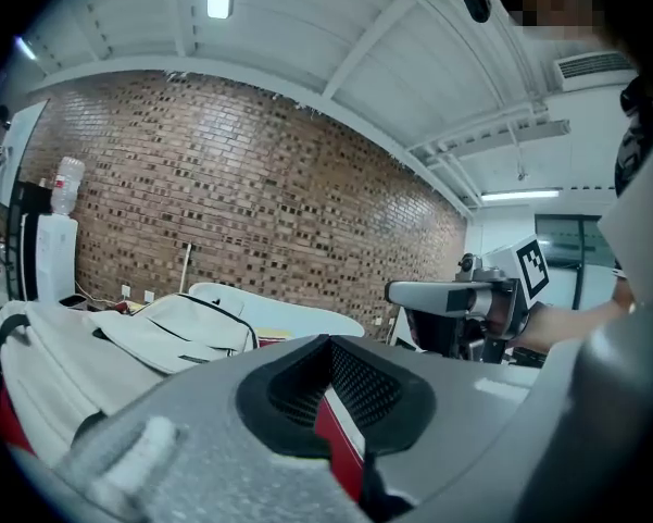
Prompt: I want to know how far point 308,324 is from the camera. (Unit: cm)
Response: Roughly 134.1 centimetres

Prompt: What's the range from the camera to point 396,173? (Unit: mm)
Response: Roughly 1787 millimetres

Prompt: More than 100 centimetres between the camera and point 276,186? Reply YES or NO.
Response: YES

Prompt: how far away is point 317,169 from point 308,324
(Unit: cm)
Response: Roughly 139.2 centimetres

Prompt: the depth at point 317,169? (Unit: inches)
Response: Roughly 54.7 inches

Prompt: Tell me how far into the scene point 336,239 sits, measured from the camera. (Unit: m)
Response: Roughly 1.563 metres

